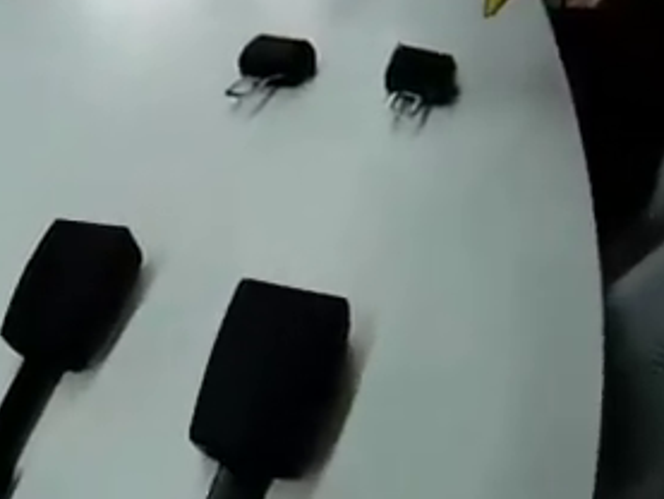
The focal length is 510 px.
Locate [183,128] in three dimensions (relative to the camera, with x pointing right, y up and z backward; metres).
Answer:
(-0.102, 0.088, -0.344)

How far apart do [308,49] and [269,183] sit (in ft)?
0.46

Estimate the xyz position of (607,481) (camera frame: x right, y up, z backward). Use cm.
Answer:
(13.9, -10.1, -19.9)

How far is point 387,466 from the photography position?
192 millimetres

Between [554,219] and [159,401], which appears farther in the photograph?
[554,219]

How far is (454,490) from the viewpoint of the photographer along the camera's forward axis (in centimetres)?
18.5

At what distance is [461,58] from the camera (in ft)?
1.34

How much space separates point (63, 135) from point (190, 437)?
0.28m

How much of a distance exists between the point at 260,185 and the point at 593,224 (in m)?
0.21

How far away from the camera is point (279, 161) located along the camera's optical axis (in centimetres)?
31.5

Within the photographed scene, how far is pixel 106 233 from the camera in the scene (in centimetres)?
23.4

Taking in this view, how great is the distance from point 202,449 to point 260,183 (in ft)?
0.55

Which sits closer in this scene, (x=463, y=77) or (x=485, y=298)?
(x=485, y=298)

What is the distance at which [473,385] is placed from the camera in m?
0.22

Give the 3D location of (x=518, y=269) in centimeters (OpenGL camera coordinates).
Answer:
(10.1, -0.9, -25.9)

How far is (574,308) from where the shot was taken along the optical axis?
0.24 metres

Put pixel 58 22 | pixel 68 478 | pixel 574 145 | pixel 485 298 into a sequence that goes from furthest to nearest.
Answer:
pixel 58 22 → pixel 574 145 → pixel 485 298 → pixel 68 478

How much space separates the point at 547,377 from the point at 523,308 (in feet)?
0.13

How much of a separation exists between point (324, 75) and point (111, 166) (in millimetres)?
179

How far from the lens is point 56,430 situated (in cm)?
19.4

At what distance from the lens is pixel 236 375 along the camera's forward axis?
0.19 m

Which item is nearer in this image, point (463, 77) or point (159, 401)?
point (159, 401)

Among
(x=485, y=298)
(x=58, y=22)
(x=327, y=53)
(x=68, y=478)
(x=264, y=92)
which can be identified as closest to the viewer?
(x=68, y=478)
